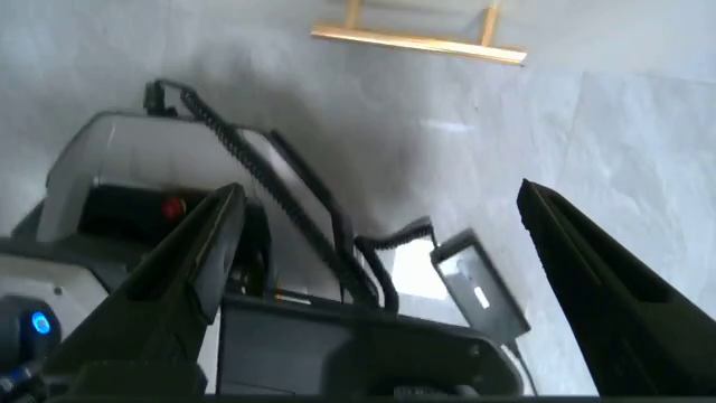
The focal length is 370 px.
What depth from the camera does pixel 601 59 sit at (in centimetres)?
63.5

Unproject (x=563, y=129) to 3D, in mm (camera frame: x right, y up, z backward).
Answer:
(374, 130, -655)

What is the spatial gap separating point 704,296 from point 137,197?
38.84 inches

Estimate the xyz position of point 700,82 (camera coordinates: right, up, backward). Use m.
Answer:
(0.581, 0.201, -0.609)

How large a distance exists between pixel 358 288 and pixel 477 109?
1.311ft

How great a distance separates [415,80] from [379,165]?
171 millimetres

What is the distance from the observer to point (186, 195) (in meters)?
0.520

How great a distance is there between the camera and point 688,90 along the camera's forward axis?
61.1cm

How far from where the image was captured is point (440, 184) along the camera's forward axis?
69.8cm

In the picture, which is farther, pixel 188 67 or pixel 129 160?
pixel 188 67

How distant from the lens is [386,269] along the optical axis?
0.733 metres

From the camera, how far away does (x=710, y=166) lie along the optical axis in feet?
2.053

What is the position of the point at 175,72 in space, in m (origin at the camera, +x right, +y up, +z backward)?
(-0.363, 0.258, -0.722)

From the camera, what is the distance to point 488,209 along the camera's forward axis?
69.4cm

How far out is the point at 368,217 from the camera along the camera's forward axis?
73.0cm

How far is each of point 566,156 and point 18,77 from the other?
1.132m

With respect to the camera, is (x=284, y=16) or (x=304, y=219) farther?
(x=284, y=16)

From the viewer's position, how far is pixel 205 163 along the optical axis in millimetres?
502

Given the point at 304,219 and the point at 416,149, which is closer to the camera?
the point at 304,219

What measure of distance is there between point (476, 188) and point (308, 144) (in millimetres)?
334

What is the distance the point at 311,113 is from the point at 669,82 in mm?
628
